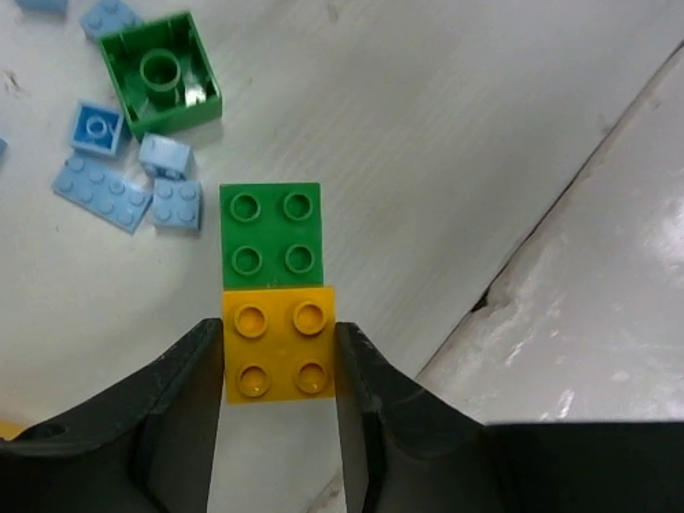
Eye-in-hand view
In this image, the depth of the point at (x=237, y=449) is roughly 18.9 cm.
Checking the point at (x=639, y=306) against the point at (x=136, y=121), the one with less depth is the point at (x=136, y=121).
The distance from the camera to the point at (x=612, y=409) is 21.8 cm.
